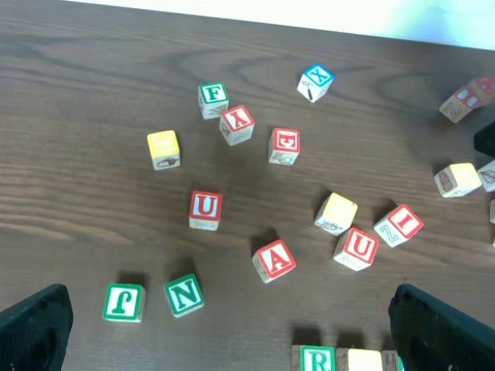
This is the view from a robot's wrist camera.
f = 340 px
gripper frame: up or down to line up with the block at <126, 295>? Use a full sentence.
In the gripper's frame, the vertical direction toward the block at <126, 295> is down.
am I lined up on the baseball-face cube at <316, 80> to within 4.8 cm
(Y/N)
N
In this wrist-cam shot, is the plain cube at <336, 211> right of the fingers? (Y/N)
Y
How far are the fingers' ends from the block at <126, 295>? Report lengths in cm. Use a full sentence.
Right now, the block at <126, 295> is 22.6 cm from the gripper tips.
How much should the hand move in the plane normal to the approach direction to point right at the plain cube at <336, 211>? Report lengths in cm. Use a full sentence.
To line the gripper up with the plain cube at <336, 211> in its own frame, it should move 11.1 cm to the right and 10.3 cm down.
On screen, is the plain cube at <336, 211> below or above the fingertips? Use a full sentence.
The plain cube at <336, 211> appears above the fingertips in the picture.
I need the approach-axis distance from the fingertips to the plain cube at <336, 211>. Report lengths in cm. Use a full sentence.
Only counting the approach direction, the plain cube at <336, 211> is forward of the fingertip plane by 22.8 cm.
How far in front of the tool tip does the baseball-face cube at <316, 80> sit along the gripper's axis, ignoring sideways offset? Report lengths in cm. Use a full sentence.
Only counting the approach direction, the baseball-face cube at <316, 80> is forward of the fingertip plane by 36.6 cm.
